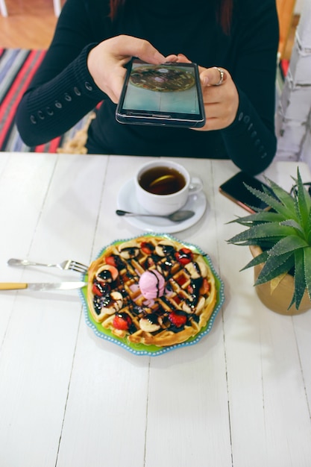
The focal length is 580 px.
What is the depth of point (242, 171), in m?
1.027
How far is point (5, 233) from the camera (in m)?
0.928
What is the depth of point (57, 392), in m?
0.770
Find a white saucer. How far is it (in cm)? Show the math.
Location: (158, 221)
Edges: (118, 207), (201, 216)
Apparent span = √((201 - 118)² + (216 - 207)²) = 83 px
Physical span ≈ 13.9 cm
Depth = focal length × physical span / apparent span = 580 × 13.9 / 83 = 97.1 cm
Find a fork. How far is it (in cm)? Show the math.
Location: (60, 265)
Edges: (7, 261), (88, 268)
Apparent span = √((88 - 7)² + (268 - 261)²) = 81 px
Physical span ≈ 12.1 cm
Depth = focal length × physical span / apparent span = 580 × 12.1 / 81 = 86.6 cm
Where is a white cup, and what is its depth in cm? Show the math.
Location: (171, 183)
Edges: (135, 188), (201, 185)
Apparent span = √((201 - 135)² + (188 - 185)²) = 66 px
Physical span ≈ 10.7 cm
Depth = focal length × physical span / apparent span = 580 × 10.7 / 66 = 94.0 cm
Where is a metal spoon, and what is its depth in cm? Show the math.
Location: (170, 216)
Edges: (115, 213), (193, 215)
Apparent span = √((193 - 115)² + (215 - 213)²) = 78 px
Physical span ≈ 12.5 cm
Depth = focal length × physical span / apparent span = 580 × 12.5 / 78 = 92.9 cm
